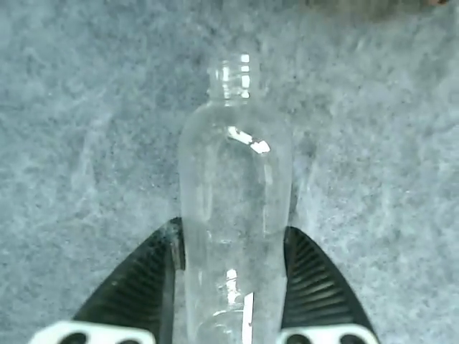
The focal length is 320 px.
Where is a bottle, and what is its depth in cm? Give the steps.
Pixel: (234, 146)
Opposite edges: (181, 198), (289, 198)
Apparent size = 289 - 181 = 108 px
Physical size ≈ 4.4 cm
Distance from the camera = focal length × physical size / apparent size = 320 × 4.4 / 108 = 13.0 cm
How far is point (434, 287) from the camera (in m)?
0.147
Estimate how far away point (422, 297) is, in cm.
14.9
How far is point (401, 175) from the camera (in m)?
0.135
